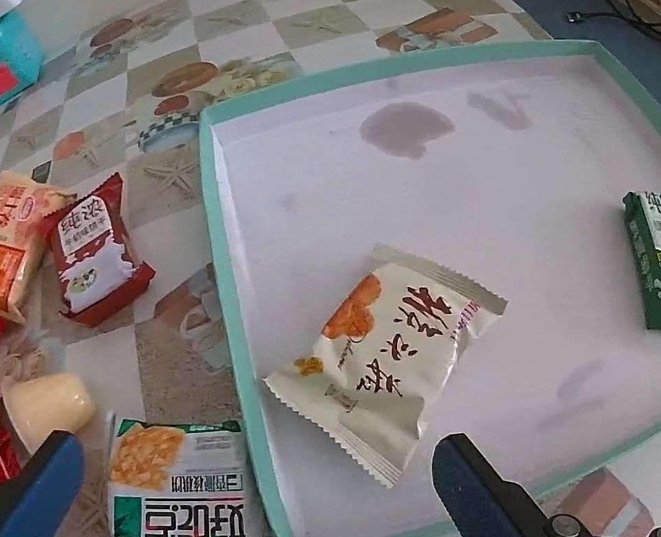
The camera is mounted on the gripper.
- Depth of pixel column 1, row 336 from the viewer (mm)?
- The camera is 207 millimetres from pixel column 1, row 336.
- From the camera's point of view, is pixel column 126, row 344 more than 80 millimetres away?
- Yes
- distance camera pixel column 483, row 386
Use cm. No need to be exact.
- Pixel column 483, row 386 sits about 17 centimetres away.
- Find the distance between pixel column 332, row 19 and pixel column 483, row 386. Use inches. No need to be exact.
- It comes to 12 inches.
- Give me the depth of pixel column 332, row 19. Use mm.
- It's 315 millimetres away.
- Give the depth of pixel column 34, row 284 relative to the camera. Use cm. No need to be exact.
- Close to 22 centimetres.
